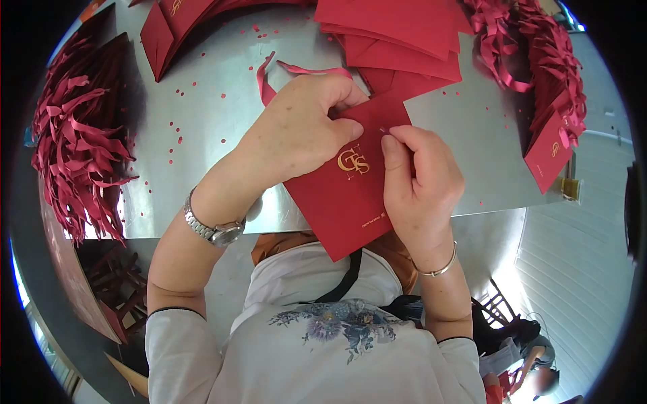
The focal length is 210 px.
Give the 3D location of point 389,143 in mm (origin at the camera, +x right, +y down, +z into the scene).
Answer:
(52, -57, 158)

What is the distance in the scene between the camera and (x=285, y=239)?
1.203 feet

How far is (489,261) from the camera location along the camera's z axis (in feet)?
4.32

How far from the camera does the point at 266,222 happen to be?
0.39 meters

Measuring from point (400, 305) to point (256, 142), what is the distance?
0.34 m

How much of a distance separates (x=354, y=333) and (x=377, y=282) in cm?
14.3

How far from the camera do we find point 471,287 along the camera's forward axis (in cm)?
137.7

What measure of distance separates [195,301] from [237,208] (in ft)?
0.44

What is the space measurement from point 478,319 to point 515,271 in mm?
724

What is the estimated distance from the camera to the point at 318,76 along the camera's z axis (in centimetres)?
12.3

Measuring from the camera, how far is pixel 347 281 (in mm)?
305

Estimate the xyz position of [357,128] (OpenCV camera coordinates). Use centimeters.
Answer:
(2.6, -7.3, 16.8)

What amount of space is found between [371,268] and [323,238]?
155 mm

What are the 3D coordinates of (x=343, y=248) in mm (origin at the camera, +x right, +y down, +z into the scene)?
(19, 40, 228)

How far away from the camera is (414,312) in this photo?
1.091 feet

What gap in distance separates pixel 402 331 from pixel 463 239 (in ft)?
4.24

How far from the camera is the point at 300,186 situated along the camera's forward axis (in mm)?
207

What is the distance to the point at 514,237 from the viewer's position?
1.29 m
